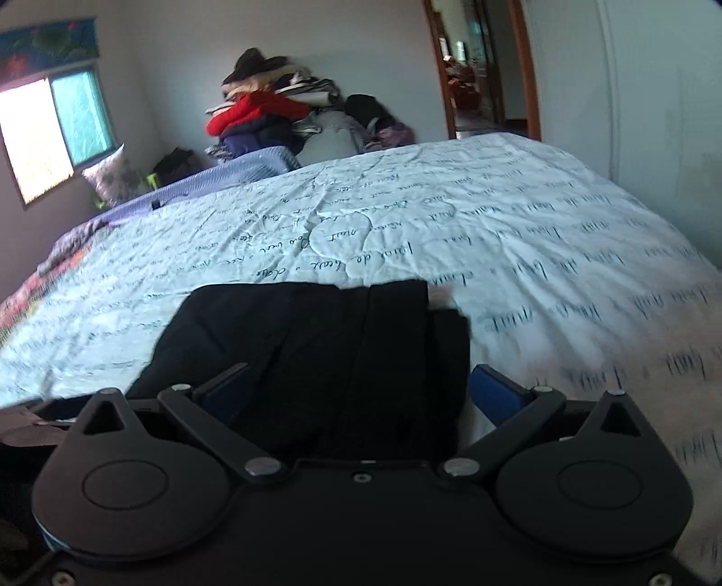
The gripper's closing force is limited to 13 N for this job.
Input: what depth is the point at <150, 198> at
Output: The point at <150, 198> sits about 133.9 cm away.
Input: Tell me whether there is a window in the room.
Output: Yes, on the left
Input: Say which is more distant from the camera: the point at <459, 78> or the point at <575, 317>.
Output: That would be the point at <459, 78>.
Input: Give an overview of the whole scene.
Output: A bedroom is seen from a gripper facing a bed, with a folded black garment lying on the bed close to the gripper. Behind the bed are a pile of clothes and fabrics, a window on the left and an open doorway. The walls are plain and pale.
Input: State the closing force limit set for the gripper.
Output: The gripper's closing force is limited to 13 N.
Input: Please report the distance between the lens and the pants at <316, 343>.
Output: I'd estimate 21.9 cm.
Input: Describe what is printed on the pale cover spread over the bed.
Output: Dark cursive handwriting-style words
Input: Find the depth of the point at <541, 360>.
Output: Depth: 18.6 cm.
